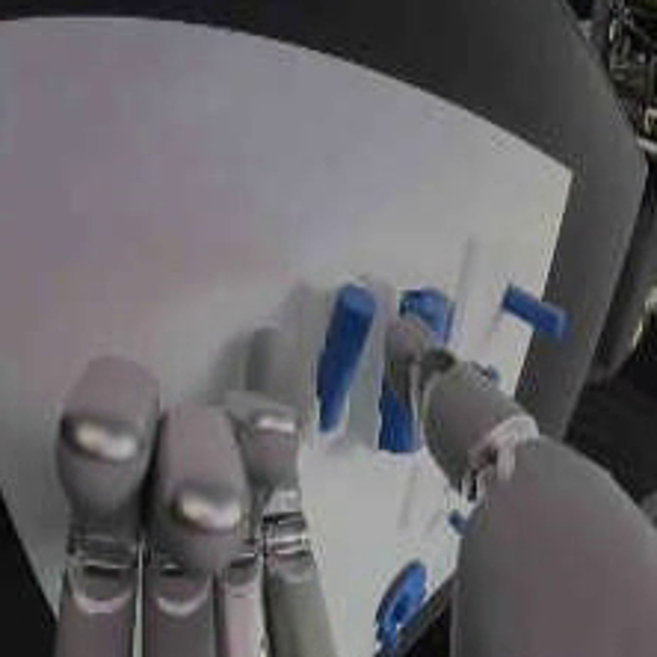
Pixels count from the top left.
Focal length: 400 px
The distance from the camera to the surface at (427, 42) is 0.158m.
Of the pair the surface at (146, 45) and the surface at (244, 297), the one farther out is the surface at (244, 297).
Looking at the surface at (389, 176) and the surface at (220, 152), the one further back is the surface at (389, 176).
